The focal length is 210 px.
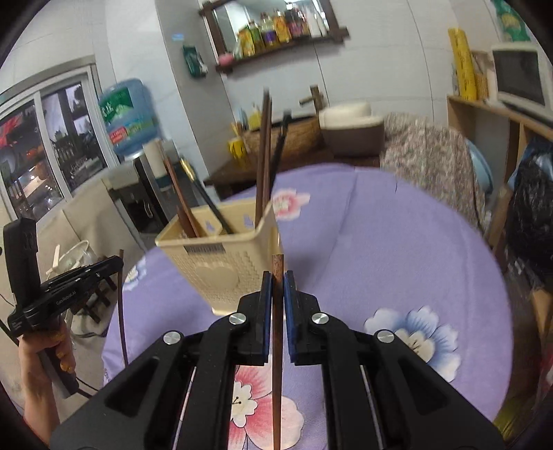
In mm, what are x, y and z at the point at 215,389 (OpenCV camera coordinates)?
(-18, 48, 45)

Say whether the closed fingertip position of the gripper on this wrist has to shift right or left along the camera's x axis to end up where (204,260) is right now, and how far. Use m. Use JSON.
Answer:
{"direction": "left", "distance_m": 0.083}

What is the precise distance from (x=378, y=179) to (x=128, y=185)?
1.07 m

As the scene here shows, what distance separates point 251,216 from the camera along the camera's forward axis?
0.26m

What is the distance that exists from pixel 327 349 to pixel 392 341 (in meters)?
0.03

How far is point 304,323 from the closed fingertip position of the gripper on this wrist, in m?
0.05

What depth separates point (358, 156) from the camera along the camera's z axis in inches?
27.11

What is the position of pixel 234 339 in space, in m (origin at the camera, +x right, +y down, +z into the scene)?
(-0.017, 0.045, 0.073)

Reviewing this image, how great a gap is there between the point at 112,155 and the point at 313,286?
130.9cm

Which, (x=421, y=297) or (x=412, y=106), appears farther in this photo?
(x=412, y=106)

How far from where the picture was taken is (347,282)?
0.975ft

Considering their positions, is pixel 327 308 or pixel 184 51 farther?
pixel 184 51

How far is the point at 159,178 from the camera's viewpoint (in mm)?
857

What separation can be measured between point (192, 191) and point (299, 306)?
1.18m

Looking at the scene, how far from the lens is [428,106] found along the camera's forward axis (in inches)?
31.42

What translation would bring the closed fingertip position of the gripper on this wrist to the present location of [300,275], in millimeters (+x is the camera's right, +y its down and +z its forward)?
(37, 47, 207)

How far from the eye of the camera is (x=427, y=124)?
0.54 meters

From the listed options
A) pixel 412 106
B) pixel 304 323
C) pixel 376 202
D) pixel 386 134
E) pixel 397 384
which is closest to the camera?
pixel 397 384

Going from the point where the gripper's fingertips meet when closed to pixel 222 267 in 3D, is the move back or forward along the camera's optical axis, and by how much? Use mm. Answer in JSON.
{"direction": "forward", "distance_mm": 95}

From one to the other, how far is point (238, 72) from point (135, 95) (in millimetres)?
616

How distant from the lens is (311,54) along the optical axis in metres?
0.86

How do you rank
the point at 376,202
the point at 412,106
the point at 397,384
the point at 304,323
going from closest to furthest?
the point at 397,384
the point at 304,323
the point at 376,202
the point at 412,106

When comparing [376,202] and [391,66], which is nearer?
[376,202]

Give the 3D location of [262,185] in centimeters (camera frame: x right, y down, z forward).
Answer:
(-1.5, -3.9, 21.5)

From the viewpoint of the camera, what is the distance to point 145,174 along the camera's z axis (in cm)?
83.4

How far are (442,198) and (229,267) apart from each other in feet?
2.64

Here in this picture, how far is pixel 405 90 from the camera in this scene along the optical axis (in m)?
0.80
